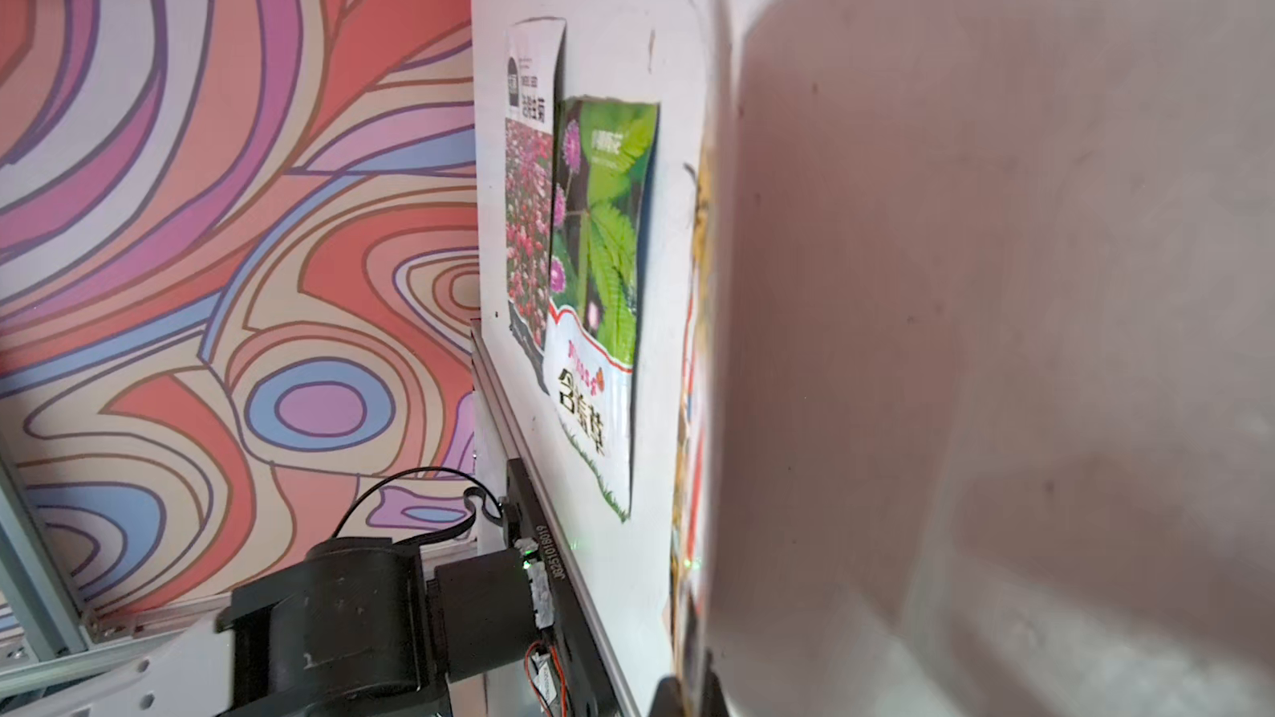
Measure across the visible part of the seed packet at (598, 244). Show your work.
Physical size ≈ 14.5 cm
Edge pixels: (584, 458), (609, 100)
Size in the image = √((609 - 584)² + (458 - 100)²) = 359 px
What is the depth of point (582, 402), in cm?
25.0
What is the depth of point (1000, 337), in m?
0.079
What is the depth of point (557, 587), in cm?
30.6
